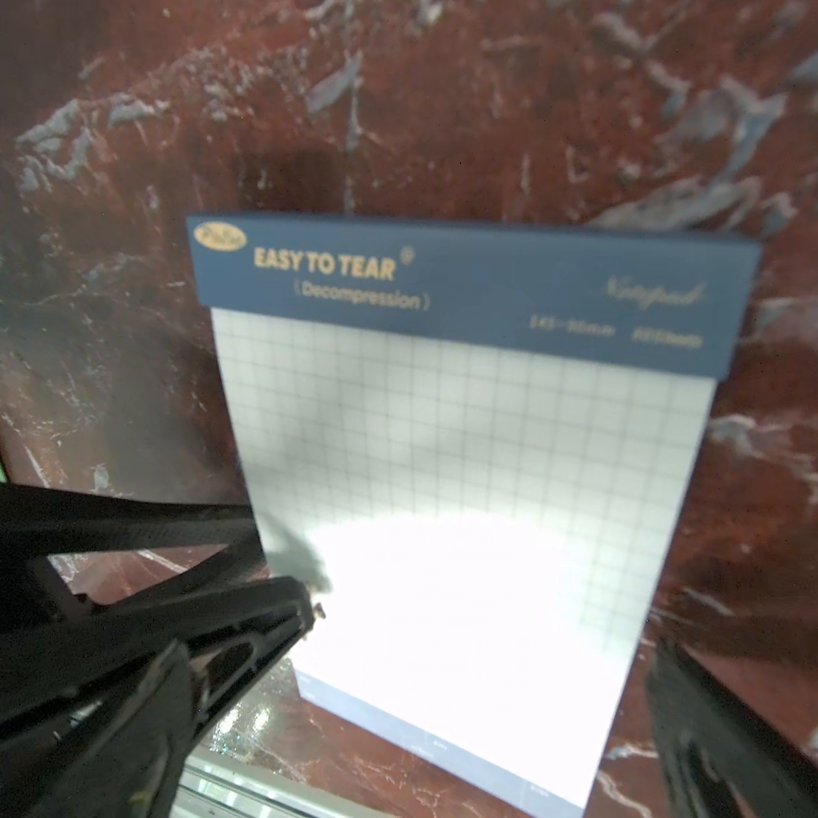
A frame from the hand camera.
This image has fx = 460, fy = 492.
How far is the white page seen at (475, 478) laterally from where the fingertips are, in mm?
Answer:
10 millimetres right
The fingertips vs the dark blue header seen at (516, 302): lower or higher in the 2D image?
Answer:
lower
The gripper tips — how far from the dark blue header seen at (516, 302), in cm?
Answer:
7 centimetres
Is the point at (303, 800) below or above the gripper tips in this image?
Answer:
below
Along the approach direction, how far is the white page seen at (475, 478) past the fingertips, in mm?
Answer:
8 millimetres
